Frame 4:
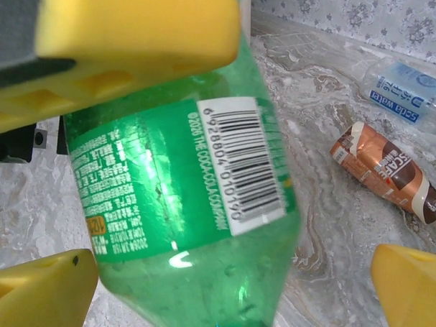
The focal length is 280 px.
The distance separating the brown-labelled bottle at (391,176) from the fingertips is 28.1 cm.
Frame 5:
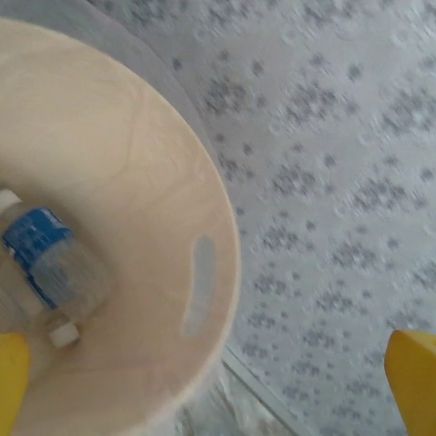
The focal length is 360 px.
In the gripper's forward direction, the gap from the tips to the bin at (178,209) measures 23.2 cm.
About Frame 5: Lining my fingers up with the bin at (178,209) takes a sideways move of 2.4 cm to the left.
